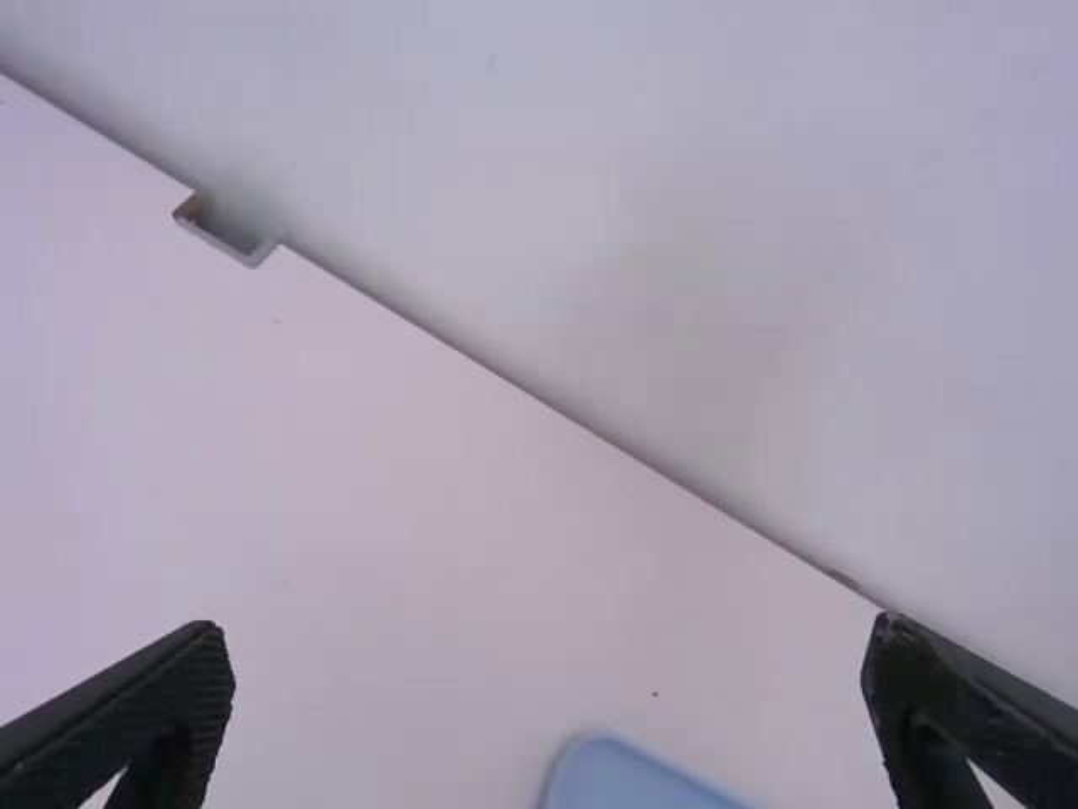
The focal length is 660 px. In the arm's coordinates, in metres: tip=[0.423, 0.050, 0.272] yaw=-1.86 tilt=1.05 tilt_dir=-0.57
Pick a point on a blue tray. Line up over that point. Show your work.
Blue tray: at (600, 774)
Going straight down, the gripper lands at: (286, 760)
Offset right in the image ≈ 0.182 m
Offset up in the image ≈ -0.004 m
Image right, in the arm's axes = (cos(yaw), sin(yaw)) = (cos(-1.86), sin(-1.86)) = (-0.285, -0.958)
Image up, in the arm's axes = (-sin(yaw), cos(yaw)) = (0.958, -0.285)
Move = offset right × image right + offset up × image up = 0.182 × (-0.285, -0.958) + (-0.004) × (0.958, -0.285) = (-0.056, -0.173) m
New position = tip + move = (0.423, 0.050) + (-0.056, -0.173) = (0.367, -0.123) m
Distance to move = √((-0.056)² + (-0.173)²) = 0.182 m
Lined up to begin with (within 0.02 m)? 0.182 ≥ 0.02, so no
